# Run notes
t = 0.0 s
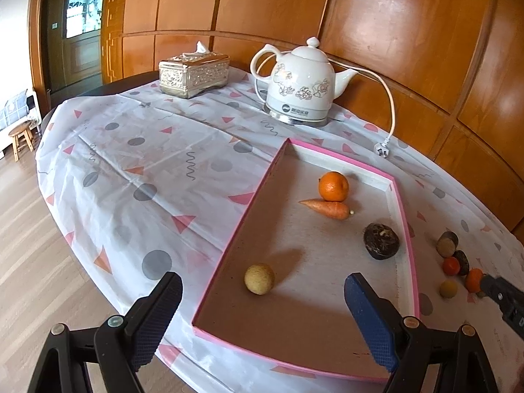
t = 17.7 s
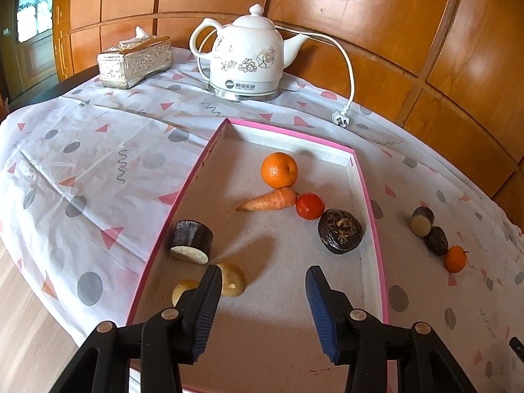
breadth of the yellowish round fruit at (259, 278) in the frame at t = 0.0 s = 2.5 centimetres
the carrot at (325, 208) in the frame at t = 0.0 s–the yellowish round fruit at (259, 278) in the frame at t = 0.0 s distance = 12.5 centimetres
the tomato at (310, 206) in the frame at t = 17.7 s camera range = 21.9 centimetres
